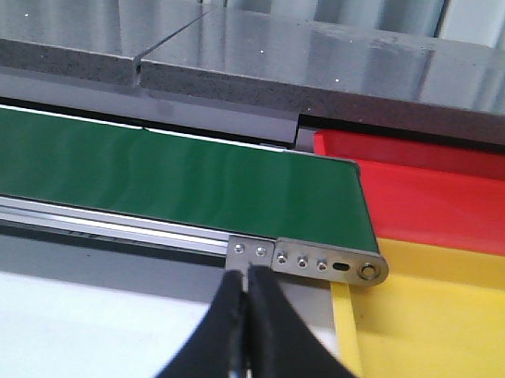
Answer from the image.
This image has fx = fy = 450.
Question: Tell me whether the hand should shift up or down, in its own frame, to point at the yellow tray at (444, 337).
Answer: It's down in the gripper's frame.

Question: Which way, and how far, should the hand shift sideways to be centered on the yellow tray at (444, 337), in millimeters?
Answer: 148 mm right.

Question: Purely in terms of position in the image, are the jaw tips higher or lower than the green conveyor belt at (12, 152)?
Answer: In the image, the jaw tips appear lower than the green conveyor belt at (12, 152).

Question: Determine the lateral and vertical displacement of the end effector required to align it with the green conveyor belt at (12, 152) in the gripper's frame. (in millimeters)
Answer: Go 200 mm left and 44 mm down.

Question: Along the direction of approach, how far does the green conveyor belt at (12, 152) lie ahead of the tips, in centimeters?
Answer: Still 27.2 cm.

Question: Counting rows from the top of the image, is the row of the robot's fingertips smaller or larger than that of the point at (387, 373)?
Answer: The row number is smaller for the robot's fingertips.

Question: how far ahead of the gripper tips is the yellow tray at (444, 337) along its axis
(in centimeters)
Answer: 18.8 cm or so.

